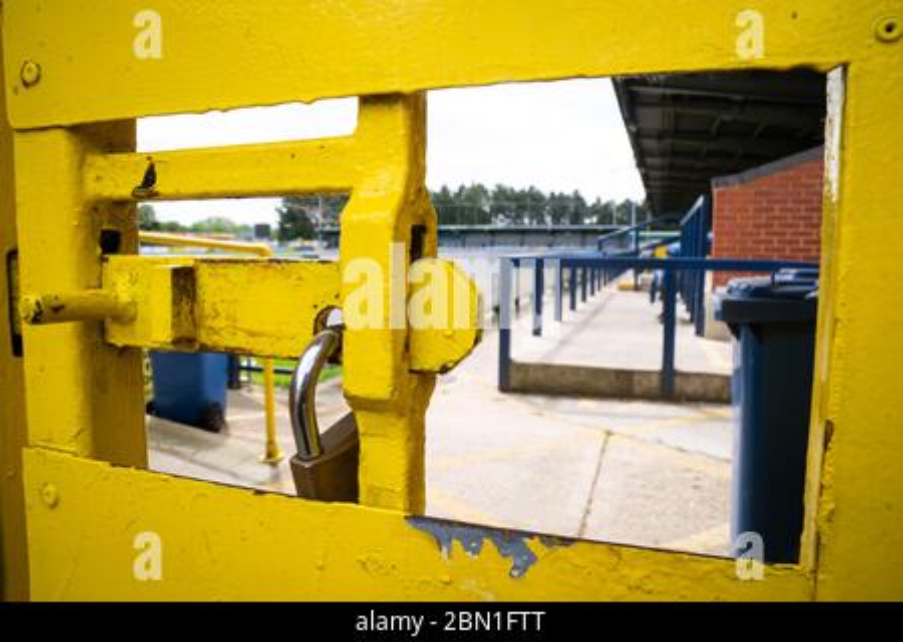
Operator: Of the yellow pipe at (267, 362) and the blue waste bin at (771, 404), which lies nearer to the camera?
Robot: It looks like the blue waste bin is nearer.
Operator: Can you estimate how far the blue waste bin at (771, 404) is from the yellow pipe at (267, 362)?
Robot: ~2.56 meters
